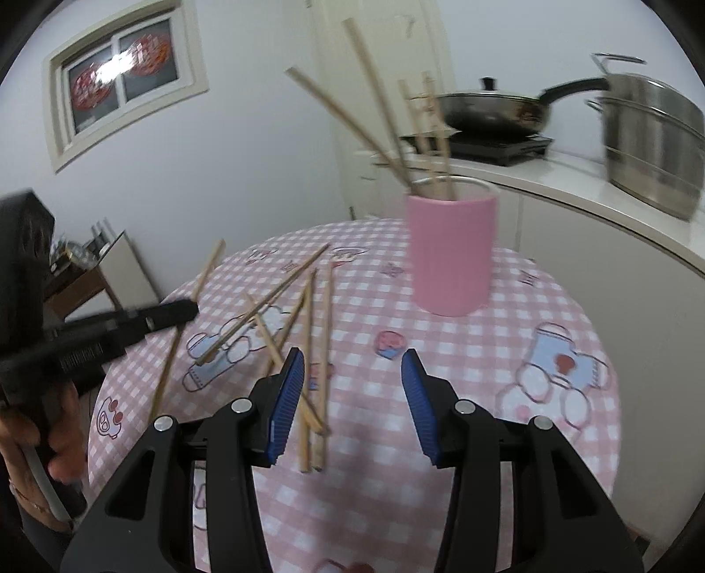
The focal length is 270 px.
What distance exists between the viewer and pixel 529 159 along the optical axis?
1.525ft

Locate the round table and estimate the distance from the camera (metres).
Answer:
[551,309], 0.210 metres

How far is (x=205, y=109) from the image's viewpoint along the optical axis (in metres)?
1.101

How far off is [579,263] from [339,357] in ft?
1.251

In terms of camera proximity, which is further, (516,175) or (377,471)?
(516,175)

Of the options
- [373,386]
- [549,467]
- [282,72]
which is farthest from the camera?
[282,72]

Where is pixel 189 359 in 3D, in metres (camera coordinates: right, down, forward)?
(-0.173, 0.077, 0.248)

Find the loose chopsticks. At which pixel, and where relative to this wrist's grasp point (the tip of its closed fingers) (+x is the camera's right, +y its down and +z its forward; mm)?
(324, 353), offset (-24, 19, 98)

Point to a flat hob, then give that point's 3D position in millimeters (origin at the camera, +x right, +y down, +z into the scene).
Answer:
(498,146), at (272, -261, 402)

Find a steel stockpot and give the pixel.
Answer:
(652, 141)

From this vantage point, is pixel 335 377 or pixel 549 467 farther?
pixel 335 377

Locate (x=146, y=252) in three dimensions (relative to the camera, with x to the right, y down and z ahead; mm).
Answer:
(-1182, -203, 1242)

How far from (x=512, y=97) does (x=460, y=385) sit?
0.540 m

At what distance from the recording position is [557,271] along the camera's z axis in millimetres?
351

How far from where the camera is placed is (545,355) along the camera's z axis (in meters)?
0.175

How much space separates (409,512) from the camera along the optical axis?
0.369 ft

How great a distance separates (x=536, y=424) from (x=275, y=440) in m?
0.080

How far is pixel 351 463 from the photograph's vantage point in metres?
0.147

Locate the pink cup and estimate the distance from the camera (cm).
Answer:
(450, 256), 20.2 cm

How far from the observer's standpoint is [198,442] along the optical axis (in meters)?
0.063

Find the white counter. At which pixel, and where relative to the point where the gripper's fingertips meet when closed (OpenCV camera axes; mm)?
(573, 185), offset (359, -201, 181)

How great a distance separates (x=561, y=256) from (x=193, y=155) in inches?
63.71

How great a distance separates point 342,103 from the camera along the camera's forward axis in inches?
50.79
